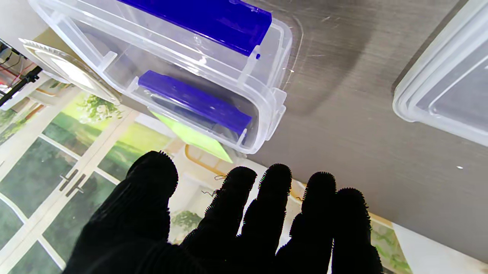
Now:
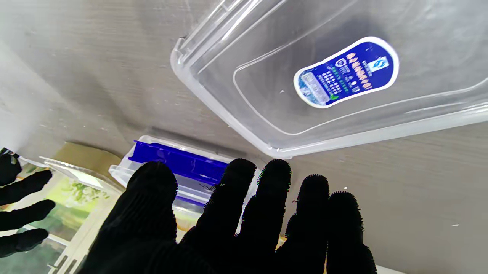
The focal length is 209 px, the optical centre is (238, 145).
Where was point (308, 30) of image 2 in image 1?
out of view
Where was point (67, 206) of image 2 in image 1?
[81, 122]
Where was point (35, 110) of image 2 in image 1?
out of view
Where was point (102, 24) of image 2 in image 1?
out of view
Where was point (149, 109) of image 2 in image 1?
out of view
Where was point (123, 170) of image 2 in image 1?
[52, 7]
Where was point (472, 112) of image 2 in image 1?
out of view
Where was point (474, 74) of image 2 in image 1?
out of view
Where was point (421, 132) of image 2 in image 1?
out of view
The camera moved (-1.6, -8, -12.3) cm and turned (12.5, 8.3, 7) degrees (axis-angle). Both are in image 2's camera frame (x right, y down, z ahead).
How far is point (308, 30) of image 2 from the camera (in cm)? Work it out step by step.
In image 1: out of view, so can't triangulate
Estimated depth ≈ 12.0 cm
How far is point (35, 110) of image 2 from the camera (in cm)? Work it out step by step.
In image 1: out of view, so can't triangulate
Estimated depth ≈ 37.8 cm
